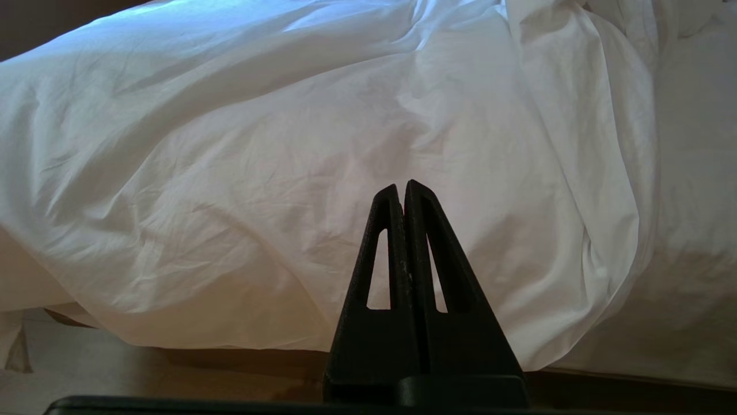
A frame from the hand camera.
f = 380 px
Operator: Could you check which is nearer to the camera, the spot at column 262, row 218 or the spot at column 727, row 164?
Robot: the spot at column 262, row 218
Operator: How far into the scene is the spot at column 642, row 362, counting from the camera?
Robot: 47.9cm
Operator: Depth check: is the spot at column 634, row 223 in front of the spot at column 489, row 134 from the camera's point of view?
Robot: yes
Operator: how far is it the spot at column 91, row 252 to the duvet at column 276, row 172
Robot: 19.7cm
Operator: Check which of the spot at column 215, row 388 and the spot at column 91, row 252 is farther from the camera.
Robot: the spot at column 215, row 388
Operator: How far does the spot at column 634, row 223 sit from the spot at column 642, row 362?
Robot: 29.8cm
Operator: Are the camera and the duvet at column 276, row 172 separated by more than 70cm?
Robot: no
